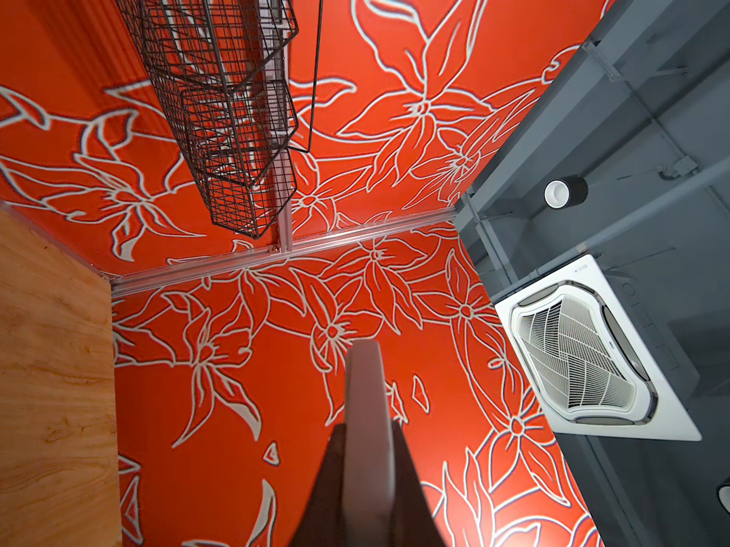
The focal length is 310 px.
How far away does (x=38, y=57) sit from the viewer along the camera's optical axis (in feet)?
1.027

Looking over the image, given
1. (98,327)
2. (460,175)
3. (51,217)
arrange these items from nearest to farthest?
(51,217), (98,327), (460,175)

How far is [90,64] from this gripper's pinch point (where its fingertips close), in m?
0.475

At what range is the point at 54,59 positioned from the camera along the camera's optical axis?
31.9 centimetres

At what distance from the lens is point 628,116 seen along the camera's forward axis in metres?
2.129

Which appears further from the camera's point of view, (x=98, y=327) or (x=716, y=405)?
(x=716, y=405)

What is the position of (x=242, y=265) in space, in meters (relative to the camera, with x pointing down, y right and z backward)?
(-0.021, -0.322, -0.806)

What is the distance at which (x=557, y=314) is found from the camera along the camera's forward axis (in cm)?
205.2

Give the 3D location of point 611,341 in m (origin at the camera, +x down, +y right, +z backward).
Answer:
(0.357, 1.392, -1.773)

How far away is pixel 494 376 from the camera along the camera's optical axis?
2.756 ft

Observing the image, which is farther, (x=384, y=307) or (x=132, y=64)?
(x=384, y=307)

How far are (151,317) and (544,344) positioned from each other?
7.637ft

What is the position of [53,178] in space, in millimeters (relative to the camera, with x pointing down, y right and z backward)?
(-130, -456, -436)

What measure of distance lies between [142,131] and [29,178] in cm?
17.2

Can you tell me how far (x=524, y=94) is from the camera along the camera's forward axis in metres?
0.616

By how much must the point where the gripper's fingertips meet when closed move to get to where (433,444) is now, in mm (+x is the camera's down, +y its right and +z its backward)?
(334, 166, -656)

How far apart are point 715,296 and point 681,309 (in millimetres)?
185

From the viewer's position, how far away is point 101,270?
0.658 meters

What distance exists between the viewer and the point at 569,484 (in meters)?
0.779

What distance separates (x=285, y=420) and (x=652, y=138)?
8.962 feet

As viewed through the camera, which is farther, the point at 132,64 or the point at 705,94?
the point at 705,94

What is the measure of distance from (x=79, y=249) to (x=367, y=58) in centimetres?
62.4

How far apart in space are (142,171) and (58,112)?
122mm

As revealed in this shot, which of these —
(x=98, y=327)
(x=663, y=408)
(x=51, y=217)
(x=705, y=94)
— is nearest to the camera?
(x=51, y=217)

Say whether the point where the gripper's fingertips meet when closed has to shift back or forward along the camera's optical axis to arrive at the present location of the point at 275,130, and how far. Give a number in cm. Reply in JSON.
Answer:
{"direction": "forward", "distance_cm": 36.3}

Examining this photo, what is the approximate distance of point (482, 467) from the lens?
754 mm

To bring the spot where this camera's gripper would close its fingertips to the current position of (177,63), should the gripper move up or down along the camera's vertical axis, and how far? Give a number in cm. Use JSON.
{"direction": "up", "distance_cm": 27.5}
